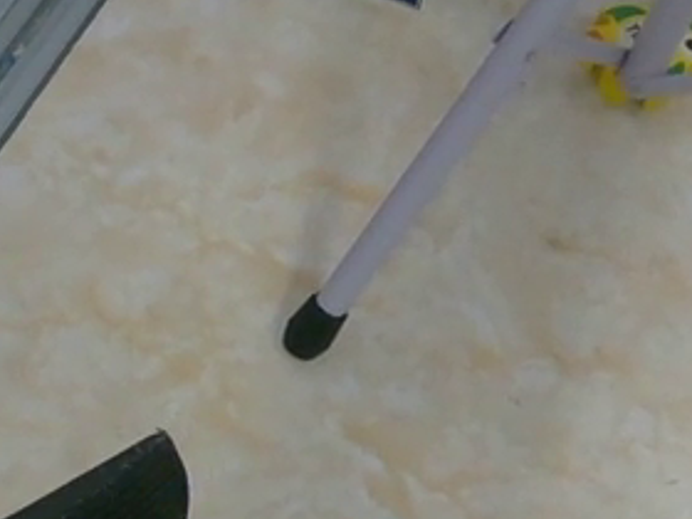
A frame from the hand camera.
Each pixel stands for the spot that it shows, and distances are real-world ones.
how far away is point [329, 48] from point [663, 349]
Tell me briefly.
I get 21.7cm.
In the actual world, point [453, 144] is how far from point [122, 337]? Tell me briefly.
Roughly 16.1cm in a straight line.
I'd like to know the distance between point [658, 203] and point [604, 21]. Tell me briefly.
Around 10.2cm.
